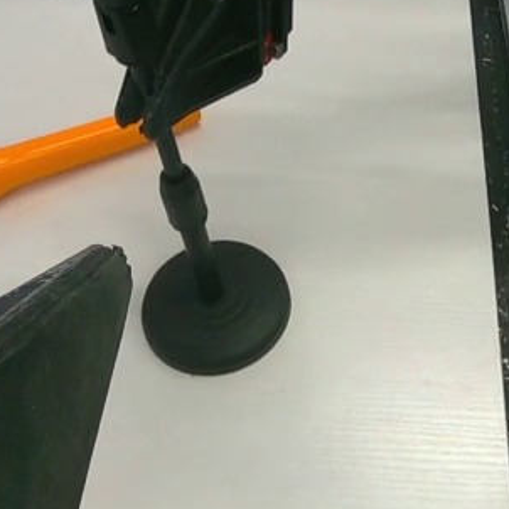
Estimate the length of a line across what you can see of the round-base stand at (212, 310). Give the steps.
Real span ~ 10.4 cm
Edges: (146, 331), (286, 288)
Span in the image = sqrt((286 - 146)**2 + (331 - 288)**2) = 146 px
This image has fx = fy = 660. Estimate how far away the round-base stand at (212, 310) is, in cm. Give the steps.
Depth = focal length * real span / span in the image = 660 * 10.4 / 146 = 47.0 cm
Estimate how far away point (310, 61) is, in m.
0.69
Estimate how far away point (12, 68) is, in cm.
70.0
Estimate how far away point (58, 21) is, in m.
0.76
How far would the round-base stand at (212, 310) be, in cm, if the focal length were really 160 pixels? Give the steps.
Depth = focal length * real span / span in the image = 160 * 10.4 / 146 = 11.4 cm
